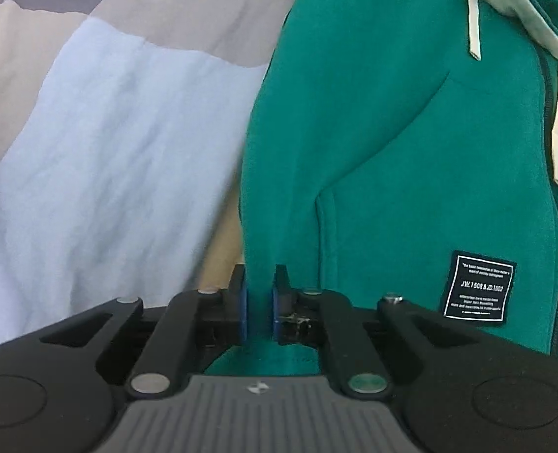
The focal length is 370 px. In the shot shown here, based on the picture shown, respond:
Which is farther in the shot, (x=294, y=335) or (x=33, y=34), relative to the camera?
(x=33, y=34)

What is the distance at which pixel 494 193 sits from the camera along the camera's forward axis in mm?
241

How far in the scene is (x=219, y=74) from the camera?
0.784 ft

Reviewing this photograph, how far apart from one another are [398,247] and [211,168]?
0.123 metres

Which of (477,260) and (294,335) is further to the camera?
(477,260)

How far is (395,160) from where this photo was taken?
233 millimetres

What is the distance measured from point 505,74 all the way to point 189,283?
1.034 feet

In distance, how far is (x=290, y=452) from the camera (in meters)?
0.049

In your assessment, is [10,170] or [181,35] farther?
[181,35]

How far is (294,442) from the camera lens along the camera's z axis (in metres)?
0.051

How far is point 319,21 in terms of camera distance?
8.77 inches

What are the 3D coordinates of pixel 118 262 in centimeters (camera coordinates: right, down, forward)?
(-9.2, 2.3, 20.1)

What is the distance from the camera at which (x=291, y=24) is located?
0.712ft

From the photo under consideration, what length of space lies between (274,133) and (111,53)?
147mm

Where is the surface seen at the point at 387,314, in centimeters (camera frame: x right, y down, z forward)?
(2.9, 2.4, 9.6)

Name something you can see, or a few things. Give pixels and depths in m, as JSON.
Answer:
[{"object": "green zip hoodie", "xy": [408, 115], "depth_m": 0.241}, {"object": "patchwork bedspread", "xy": [88, 115], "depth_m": 0.217}, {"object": "black label", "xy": [480, 290], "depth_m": 0.225}]

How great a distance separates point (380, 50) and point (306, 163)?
0.371 ft

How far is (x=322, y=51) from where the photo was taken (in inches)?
8.68
